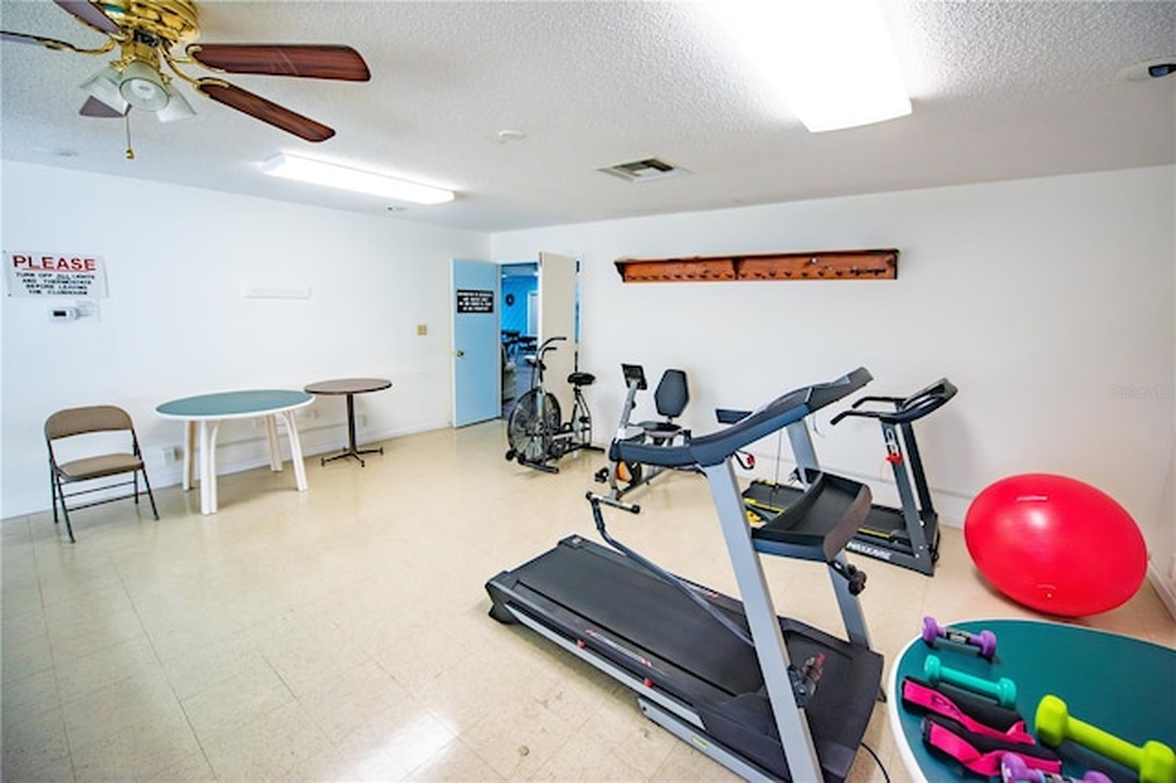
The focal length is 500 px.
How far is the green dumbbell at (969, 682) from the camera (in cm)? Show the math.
Opposite edges: (923, 665), (1017, 696)
Real size ~ 23.2 cm
Apparent size = sqrt((1017 - 923)**2 + (696 - 665)**2) = 99 px
Distance from the camera = focal length * real size / apparent size = 500 * 23.2 / 99 = 117.2 cm
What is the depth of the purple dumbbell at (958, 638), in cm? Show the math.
Opposite edges: (921, 630), (997, 647)
Real size ~ 20.6 cm
Apparent size = sqrt((997 - 921)**2 + (647 - 630)**2) = 78 px
Distance from the camera = focal length * real size / apparent size = 500 * 20.6 / 78 = 132.1 cm
